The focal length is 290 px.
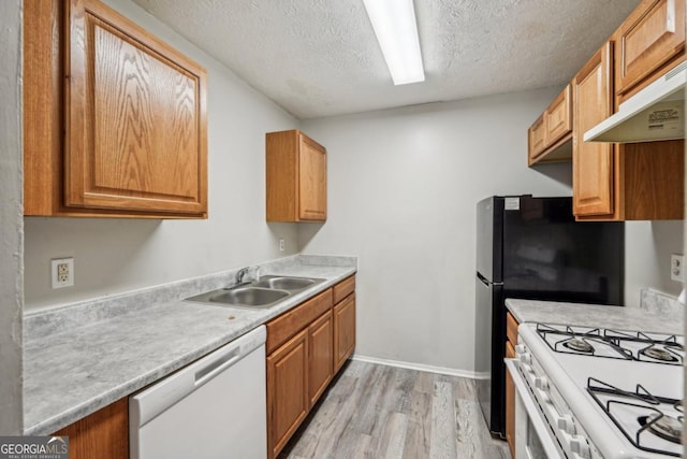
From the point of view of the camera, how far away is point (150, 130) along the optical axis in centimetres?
121

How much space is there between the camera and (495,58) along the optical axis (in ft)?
6.50

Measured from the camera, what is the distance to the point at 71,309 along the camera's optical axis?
1.22 m

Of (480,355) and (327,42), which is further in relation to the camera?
(480,355)

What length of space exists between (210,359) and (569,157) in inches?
107

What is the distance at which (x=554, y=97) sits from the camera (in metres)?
2.38

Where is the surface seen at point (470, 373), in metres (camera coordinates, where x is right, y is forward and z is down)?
(1.13, 2.60, 1.28)

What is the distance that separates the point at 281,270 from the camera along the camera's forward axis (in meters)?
2.76

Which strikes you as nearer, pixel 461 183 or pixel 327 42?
pixel 327 42

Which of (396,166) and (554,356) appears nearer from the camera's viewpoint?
(554,356)

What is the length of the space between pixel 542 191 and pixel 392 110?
150 centimetres

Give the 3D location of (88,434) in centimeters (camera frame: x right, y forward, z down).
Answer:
(-66, 75, 53)

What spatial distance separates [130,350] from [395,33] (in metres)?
2.00

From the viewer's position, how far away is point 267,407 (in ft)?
4.85

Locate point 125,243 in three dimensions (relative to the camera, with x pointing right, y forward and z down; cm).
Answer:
(-109, 146, 7)

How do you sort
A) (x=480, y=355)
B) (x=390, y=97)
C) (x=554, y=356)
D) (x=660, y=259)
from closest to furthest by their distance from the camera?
(x=554, y=356), (x=660, y=259), (x=480, y=355), (x=390, y=97)

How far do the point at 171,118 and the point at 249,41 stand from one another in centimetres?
86

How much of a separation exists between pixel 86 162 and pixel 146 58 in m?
0.53

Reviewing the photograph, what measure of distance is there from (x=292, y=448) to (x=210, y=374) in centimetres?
105

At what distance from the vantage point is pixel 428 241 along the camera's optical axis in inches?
107

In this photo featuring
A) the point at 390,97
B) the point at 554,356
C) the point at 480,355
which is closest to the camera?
the point at 554,356

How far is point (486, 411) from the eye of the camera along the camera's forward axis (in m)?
1.93

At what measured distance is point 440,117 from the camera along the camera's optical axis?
2666 mm
